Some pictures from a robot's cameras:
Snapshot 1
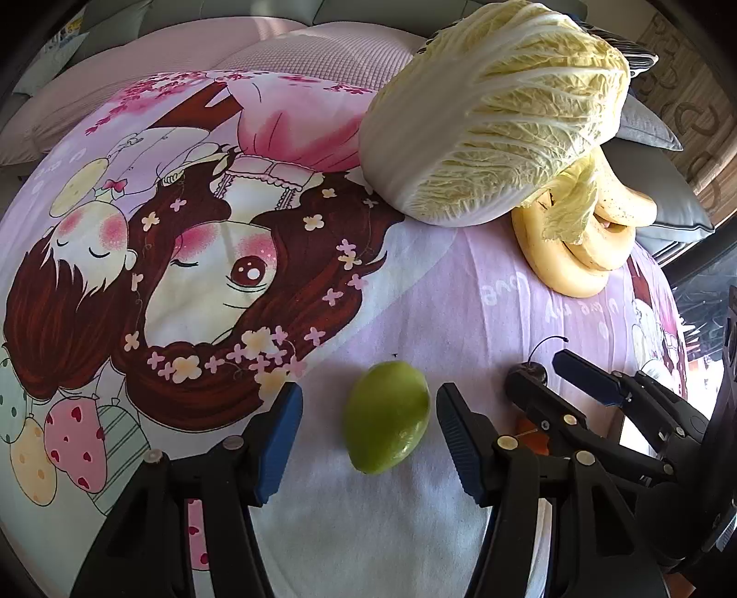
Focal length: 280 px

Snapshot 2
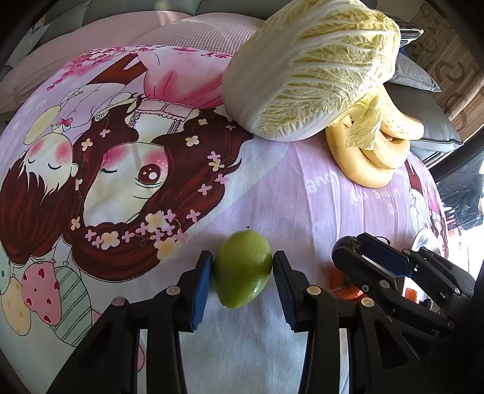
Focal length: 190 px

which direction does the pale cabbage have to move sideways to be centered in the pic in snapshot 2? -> left
